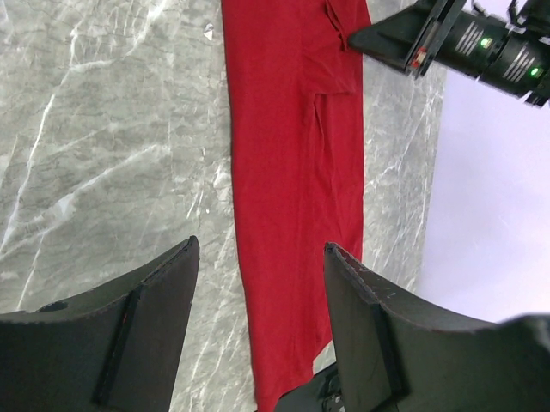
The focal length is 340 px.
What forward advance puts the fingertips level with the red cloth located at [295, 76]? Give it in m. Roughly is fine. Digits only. 0.26
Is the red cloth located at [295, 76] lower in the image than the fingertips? no
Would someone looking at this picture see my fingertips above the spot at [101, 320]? yes
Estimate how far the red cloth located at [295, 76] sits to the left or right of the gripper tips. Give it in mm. right by 26
